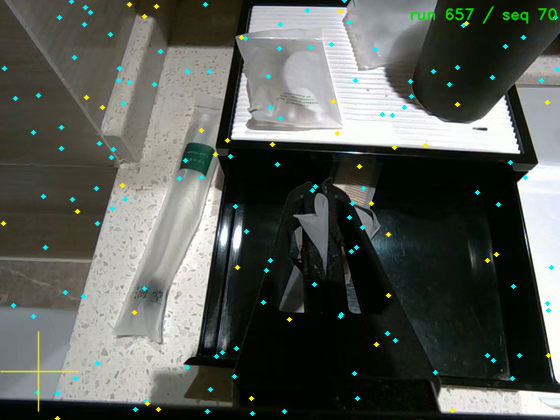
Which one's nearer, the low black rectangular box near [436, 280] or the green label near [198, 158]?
low black rectangular box
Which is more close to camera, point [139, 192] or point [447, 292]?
point [447, 292]
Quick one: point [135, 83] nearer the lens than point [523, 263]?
No
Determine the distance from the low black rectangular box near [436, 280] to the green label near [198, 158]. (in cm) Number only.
20.9
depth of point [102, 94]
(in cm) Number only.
29.6
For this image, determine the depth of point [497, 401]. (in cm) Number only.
24.3
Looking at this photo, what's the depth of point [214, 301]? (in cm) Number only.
24.7
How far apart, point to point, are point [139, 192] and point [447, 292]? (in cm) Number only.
25.5
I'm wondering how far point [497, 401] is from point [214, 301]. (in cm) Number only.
19.8
